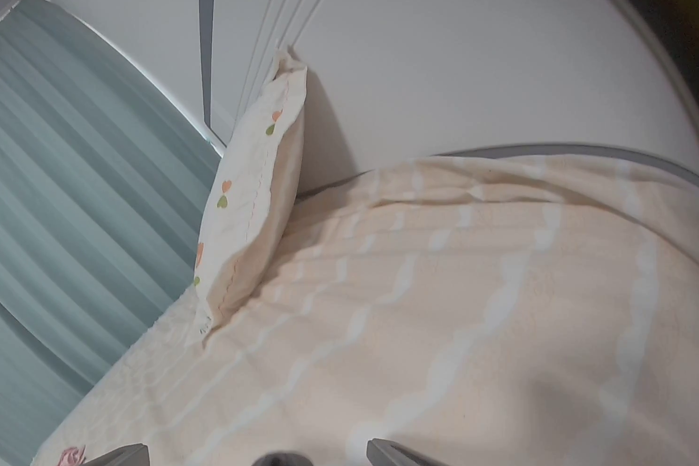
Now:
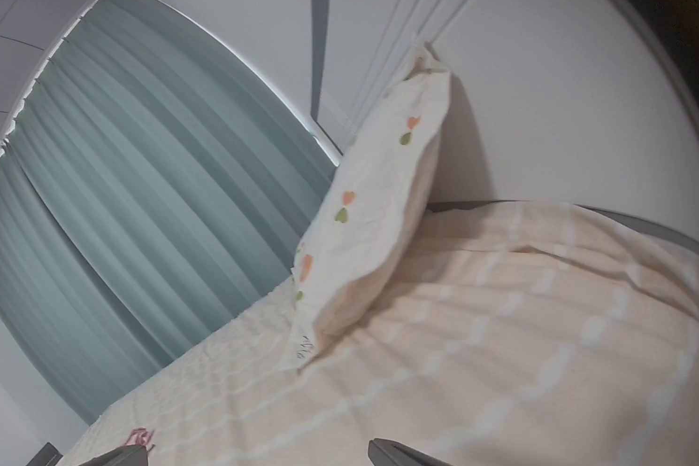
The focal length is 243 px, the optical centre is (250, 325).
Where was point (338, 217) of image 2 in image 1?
[219, 203]
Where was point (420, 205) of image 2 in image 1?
[290, 186]
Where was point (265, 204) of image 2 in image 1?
[167, 212]
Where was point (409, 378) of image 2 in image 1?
[289, 319]
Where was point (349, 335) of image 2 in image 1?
[244, 306]
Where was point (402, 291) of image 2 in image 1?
[284, 260]
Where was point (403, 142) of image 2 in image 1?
[268, 133]
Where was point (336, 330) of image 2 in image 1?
[232, 304]
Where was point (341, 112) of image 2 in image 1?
[229, 116]
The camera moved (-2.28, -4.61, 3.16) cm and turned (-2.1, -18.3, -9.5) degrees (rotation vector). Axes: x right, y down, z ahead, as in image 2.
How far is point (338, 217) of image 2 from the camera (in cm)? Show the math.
Same point in image 1: (219, 203)
Lens distortion: too large to triangulate
Estimated depth ≈ 29.4 cm
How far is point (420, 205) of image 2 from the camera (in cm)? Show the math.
Same point in image 1: (290, 186)
Lens distortion: too large to triangulate
Estimated depth ≈ 25.0 cm
